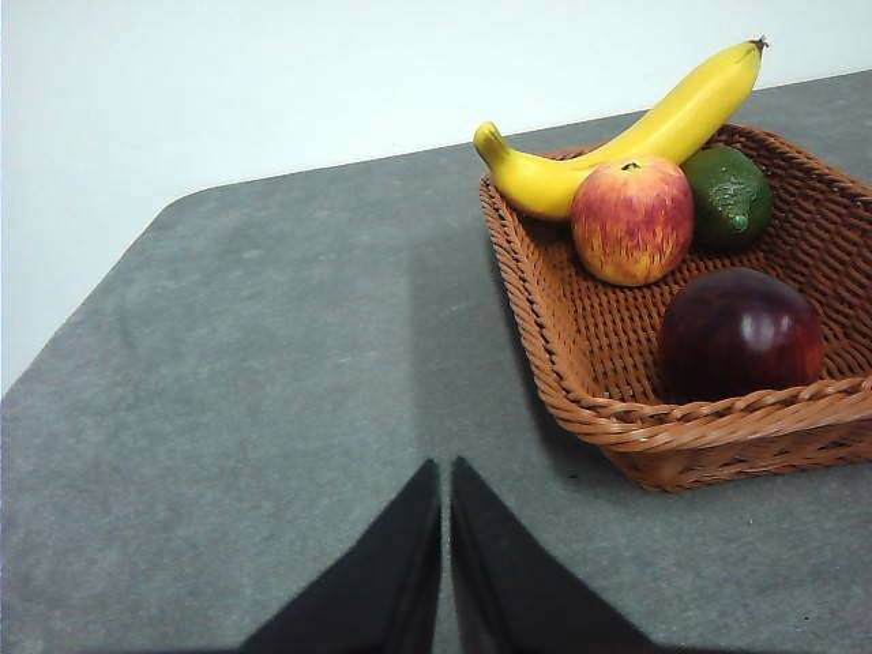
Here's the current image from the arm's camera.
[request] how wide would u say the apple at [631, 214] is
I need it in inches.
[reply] roughly 2.6 in
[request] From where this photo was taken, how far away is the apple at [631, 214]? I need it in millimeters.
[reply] Approximately 339 mm.
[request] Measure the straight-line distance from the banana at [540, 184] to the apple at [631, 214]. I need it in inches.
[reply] 2.9 in
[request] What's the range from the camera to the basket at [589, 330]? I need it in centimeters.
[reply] It's roughly 34.5 cm from the lens.
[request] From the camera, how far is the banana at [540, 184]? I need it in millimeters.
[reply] The banana at [540, 184] sits about 393 mm away.
